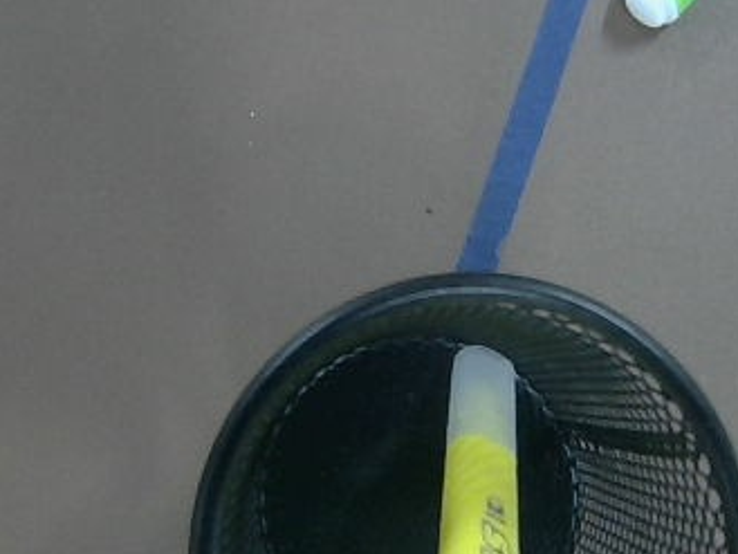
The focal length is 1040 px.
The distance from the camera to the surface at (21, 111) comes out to 263 mm.
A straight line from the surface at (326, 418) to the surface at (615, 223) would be 90 mm long.
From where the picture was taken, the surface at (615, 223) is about 268 mm away.
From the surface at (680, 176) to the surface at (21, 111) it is 170 mm.
